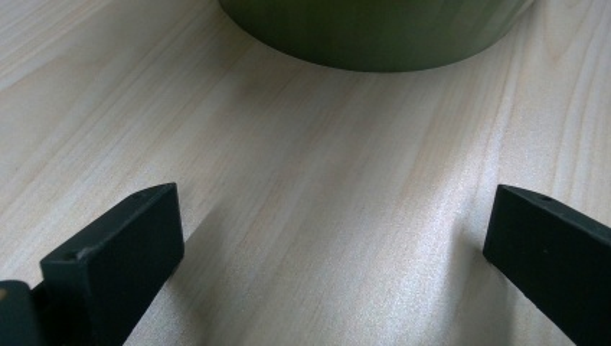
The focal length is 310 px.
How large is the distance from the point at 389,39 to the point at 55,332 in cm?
12.3

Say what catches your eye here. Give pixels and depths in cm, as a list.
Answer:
- green bin [373, 33]: 11.3 cm

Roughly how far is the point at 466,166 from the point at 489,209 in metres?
0.017

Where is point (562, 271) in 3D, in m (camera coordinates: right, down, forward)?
(0.054, 0.021, 0.066)

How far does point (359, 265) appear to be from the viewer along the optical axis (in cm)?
9.8

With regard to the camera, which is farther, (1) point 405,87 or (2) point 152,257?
(1) point 405,87

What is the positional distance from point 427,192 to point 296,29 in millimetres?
78

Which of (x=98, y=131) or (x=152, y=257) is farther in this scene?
(x=98, y=131)

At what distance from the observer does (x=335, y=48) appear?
0.403ft

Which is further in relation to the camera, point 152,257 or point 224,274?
point 224,274

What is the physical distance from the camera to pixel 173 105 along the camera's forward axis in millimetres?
124

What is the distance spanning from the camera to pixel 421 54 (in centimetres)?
12.3

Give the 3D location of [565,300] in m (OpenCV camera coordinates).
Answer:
(0.054, 0.027, 0.065)

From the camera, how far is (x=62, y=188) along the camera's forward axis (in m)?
0.108

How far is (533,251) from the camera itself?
7.2cm

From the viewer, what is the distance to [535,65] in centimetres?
13.5

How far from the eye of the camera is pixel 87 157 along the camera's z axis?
0.373ft
